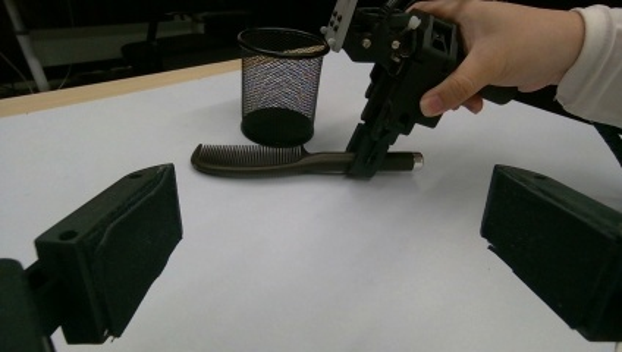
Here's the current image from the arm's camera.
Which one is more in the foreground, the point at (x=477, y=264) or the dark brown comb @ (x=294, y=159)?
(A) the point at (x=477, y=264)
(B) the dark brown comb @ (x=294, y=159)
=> (A)
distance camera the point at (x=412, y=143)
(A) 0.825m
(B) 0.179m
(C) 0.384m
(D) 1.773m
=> (C)
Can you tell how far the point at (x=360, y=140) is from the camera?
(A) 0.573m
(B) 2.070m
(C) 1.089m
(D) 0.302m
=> (D)
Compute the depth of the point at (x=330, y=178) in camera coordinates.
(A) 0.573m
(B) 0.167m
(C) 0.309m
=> (C)
